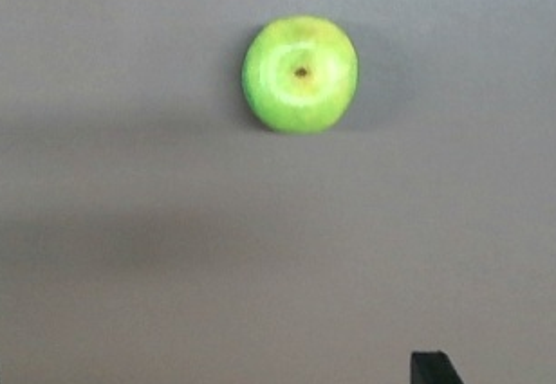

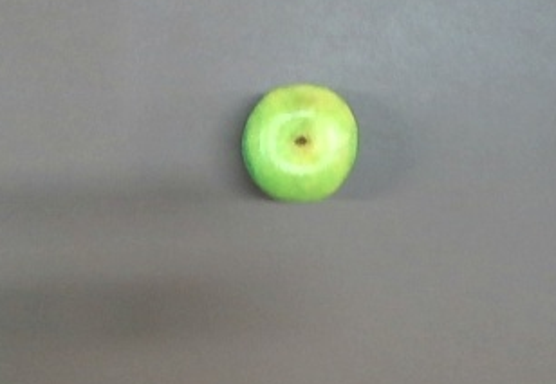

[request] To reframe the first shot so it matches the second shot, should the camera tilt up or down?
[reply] Up.
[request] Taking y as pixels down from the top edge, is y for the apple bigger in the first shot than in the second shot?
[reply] No.
